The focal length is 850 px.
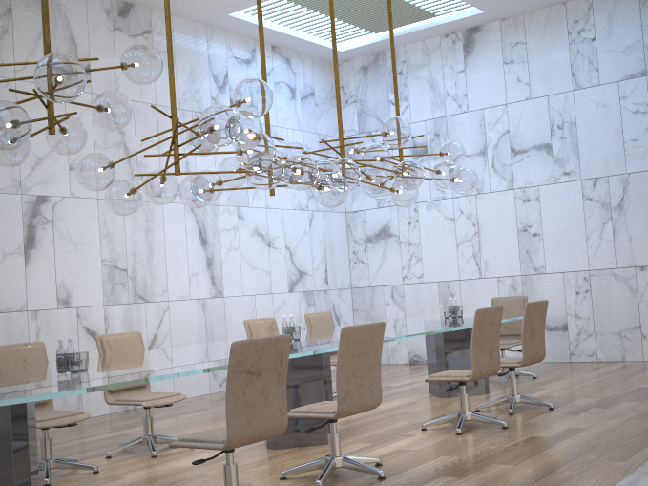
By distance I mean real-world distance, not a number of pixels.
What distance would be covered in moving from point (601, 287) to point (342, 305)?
164 inches

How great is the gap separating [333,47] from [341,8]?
3.96 meters

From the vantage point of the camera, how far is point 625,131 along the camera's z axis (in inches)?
441

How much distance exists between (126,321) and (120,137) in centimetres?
221

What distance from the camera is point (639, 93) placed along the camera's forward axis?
1110 cm

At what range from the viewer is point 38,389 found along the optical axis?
431 centimetres

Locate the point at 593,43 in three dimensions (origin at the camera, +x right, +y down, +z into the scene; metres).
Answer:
(3.68, -2.73, 11.49)

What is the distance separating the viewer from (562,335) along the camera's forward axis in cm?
1173

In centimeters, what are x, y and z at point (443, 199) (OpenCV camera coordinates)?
(183, -67, 1289)

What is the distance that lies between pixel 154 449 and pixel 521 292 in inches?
268

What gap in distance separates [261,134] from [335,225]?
309 inches

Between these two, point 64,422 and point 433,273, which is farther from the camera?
point 433,273

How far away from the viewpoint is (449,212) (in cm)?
1280

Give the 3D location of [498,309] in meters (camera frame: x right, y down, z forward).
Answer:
(1.46, 0.56, 7.05)

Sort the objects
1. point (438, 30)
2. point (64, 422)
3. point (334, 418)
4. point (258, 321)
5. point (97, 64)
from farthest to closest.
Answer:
point (438, 30) > point (97, 64) > point (258, 321) > point (64, 422) > point (334, 418)

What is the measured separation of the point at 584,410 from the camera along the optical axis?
24.6 feet

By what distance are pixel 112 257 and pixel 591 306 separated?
6.36 meters

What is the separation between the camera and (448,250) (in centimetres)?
1282

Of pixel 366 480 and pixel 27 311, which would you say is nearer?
pixel 366 480

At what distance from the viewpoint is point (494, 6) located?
11693mm

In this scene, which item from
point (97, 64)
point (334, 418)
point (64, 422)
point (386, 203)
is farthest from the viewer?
point (386, 203)

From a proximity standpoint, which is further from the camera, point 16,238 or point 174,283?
point 174,283

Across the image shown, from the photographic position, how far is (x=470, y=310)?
12.6 meters
